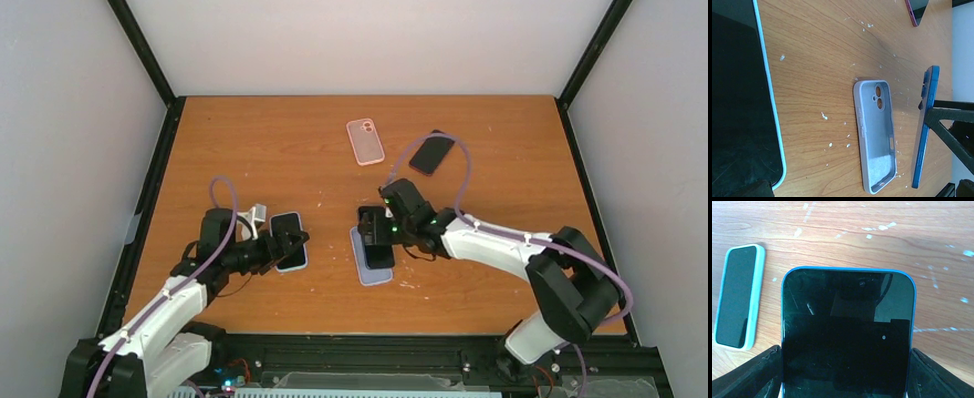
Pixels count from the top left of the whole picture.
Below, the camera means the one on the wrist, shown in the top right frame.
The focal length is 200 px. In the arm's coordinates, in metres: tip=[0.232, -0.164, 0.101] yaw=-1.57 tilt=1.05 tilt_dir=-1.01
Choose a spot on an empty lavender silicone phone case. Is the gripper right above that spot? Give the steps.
Empty lavender silicone phone case: pixel (875, 134)
Where the gripper would land: (770, 171)
Gap right in the picture ≈ 0.159 m
Gap up in the picture ≈ 0.022 m
Picture right, in the arm's axes = (cos(yaw), sin(yaw)) = (cos(-1.57), sin(-1.57)) = (0.001, -1.000)
Picture up, in the arm's axes = (-sin(yaw), cos(yaw)) = (1.000, 0.001)
Move = gap right × picture right + gap up × picture up = 0.159 × (0.001, -1.000) + 0.022 × (1.000, 0.001) = (0.022, -0.159) m
Target = tip + move = (0.232, -0.164) + (0.022, -0.159) = (0.254, -0.323) m
Length of the move = √(0.022² + (-0.159)²) = 0.161 m
Lined up (within 0.02 m)? 0.161 ≥ 0.02, so no
